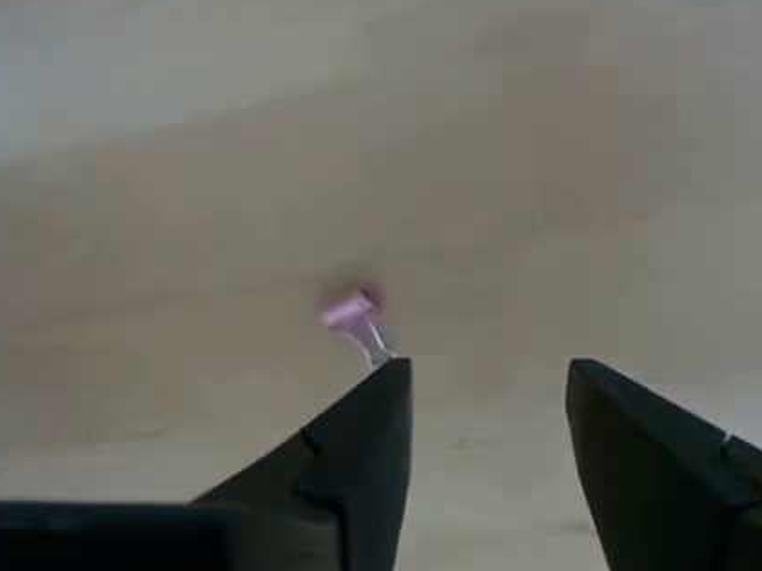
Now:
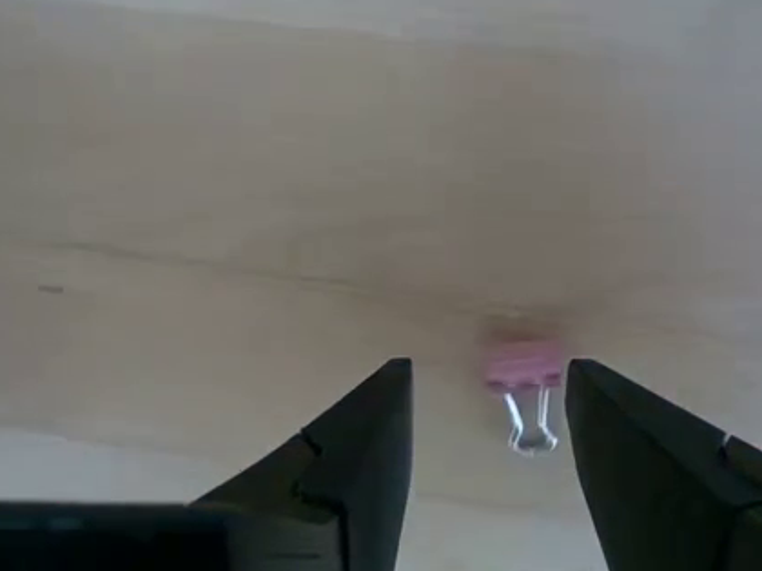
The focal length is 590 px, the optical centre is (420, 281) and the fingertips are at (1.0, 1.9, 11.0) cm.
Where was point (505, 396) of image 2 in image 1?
[345, 333]
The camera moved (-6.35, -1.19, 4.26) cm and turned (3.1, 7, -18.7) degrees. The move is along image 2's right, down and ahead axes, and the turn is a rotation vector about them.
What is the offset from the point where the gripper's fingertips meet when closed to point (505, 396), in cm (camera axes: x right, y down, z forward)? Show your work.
Same point in image 1: (345, 333)
Lens distortion: small
Corrected for the turn = (345, 333) rotated by (-3.1, -7, 18.7) degrees = (252, 327)
Disparity in x = 252 - 505 = -253 px
Pixels from centre = 252 - 420 = -168 px
Depth = (focal length * move right - pixels from centre * move ahead) / disparity = (590 * (-6.35) - (-168) * 4.26) / (-253) = (-3746.5 - (-715.68)) / (-253) = -3030.82 / (-253) = 12.0 cm
Right of the camera = (x - centre x) * depth / focal length = (505 - 420) * 12.0 / 590 = 1.7 cm
Down from the camera = (y - centre y) * depth / focal length = (396 - 281) * 12.0 / 590 = 2.3 cm
From the fingertips = (right, down, depth) - fingertips = (1.7, 2.3, 12.0) - (1.0, 1.9, 11.0) = (0.7, 0.4, 1.0) cm
If I closed now, would that point be between the fingertips? maybe
